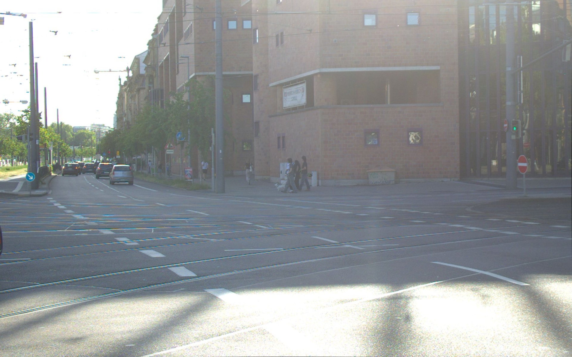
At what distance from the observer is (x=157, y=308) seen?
35.7 ft

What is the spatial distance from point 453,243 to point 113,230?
8360mm

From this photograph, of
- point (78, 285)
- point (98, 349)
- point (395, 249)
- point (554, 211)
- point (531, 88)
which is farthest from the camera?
point (531, 88)

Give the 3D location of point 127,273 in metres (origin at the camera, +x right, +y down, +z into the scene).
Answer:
(-2.26, 1.41, 14.71)

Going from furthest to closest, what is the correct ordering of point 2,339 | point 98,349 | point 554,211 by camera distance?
point 554,211 > point 2,339 > point 98,349

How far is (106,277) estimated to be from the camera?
46.7 feet

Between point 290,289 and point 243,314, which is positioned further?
point 290,289

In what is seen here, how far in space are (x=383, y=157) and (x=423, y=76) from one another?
7369mm

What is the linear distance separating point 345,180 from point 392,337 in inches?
1910

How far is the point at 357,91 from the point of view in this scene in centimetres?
6965

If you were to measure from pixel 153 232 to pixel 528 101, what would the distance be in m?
30.7

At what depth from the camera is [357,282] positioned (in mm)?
12697

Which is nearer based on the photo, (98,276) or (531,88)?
(98,276)

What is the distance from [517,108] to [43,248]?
112ft

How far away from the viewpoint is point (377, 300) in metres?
10.9

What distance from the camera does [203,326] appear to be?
9560 mm

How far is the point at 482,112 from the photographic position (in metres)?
58.1

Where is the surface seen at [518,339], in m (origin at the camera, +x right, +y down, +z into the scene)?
(1.98, 1.38, 8.63)

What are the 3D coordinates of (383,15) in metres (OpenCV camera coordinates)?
(5.68, -9.02, 58.22)

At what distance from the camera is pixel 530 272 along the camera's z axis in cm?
1311

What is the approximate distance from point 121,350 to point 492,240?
1171cm

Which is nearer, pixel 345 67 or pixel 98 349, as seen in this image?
pixel 98 349

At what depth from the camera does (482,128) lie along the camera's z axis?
56969 millimetres
